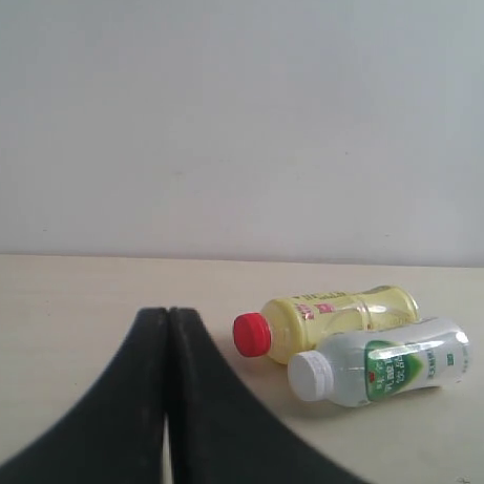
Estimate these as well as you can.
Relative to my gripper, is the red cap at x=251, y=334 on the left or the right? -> For the red cap at x=251, y=334, it's right.
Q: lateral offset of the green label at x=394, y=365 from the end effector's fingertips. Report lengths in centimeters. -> 19.3 centimeters to the right.
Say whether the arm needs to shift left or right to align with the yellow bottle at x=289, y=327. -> Right!
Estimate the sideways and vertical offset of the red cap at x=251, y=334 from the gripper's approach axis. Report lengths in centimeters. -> The in-plane displacement from the gripper axis to the red cap at x=251, y=334 amounts to 7.8 centimeters to the right and 21.2 centimeters down.
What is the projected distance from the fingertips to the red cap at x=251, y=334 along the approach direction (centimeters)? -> 31.7 centimeters more.
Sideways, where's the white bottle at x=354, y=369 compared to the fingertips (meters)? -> It comes to 0.155 meters to the right.
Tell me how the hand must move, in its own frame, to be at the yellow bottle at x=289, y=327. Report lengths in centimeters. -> It's 11.4 centimeters to the right, 20.4 centimeters down and 31.8 centimeters forward in the gripper's frame.
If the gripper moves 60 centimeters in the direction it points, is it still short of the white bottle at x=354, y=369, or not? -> no
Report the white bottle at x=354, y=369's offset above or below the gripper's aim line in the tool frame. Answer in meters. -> The up/down move of the end effector in its own frame that lines it up with the white bottle at x=354, y=369 is 0.207 meters down.
